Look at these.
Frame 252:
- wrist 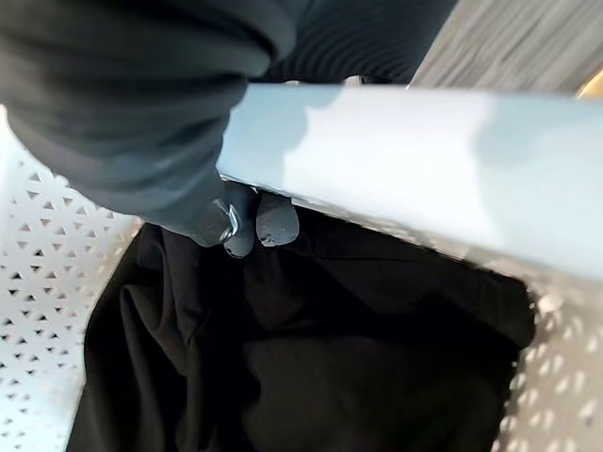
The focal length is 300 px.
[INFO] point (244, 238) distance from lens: 114 mm
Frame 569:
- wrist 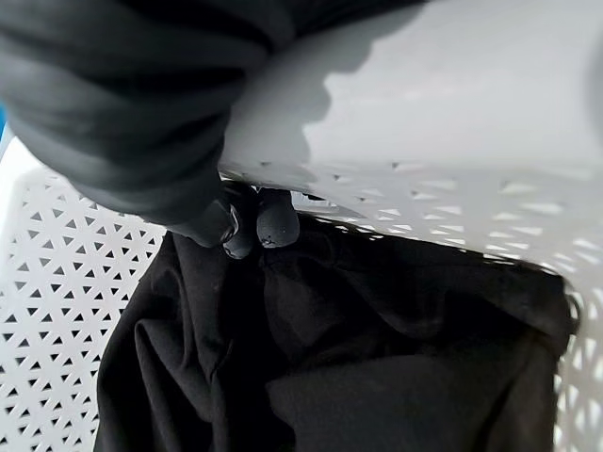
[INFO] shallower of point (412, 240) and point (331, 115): point (331, 115)
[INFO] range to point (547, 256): 84 mm
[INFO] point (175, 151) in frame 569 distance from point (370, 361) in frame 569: 100 mm
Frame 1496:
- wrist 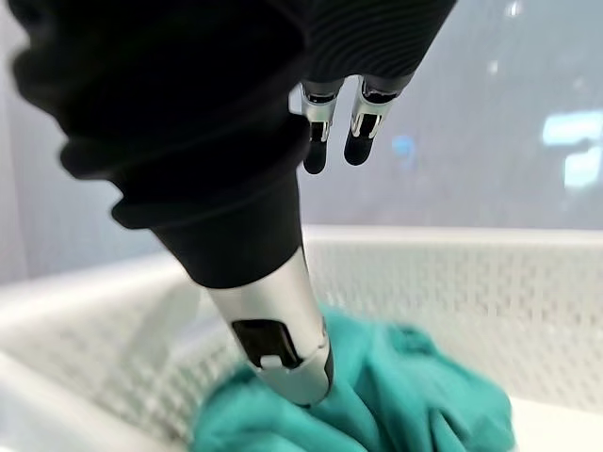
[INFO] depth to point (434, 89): 480 mm
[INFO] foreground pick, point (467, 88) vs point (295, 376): point (295, 376)
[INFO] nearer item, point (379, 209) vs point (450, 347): point (450, 347)
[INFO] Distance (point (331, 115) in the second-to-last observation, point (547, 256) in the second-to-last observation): 75 mm
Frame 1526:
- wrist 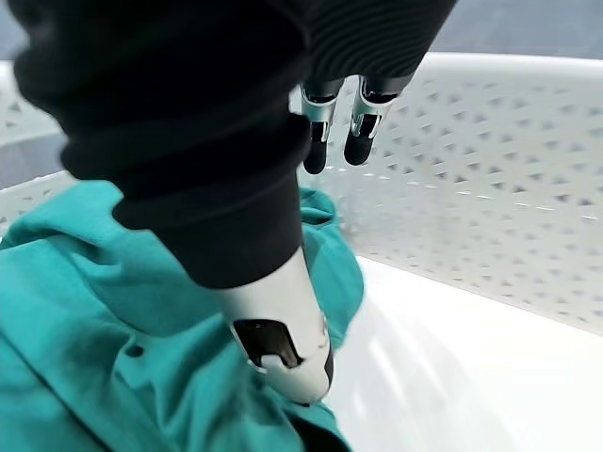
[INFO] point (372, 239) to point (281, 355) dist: 228 mm
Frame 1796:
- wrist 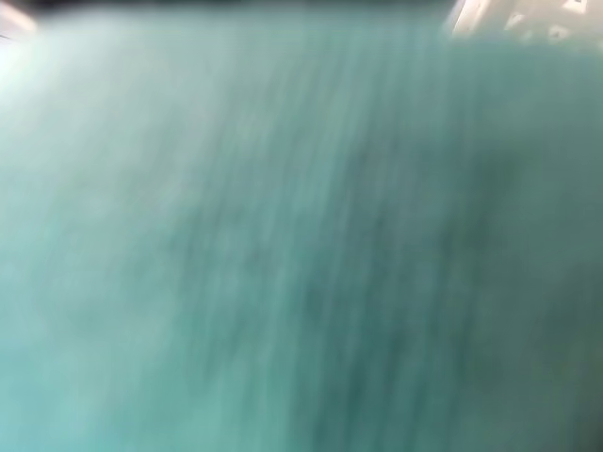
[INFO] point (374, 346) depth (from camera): 80 mm
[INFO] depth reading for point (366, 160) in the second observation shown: 61 mm
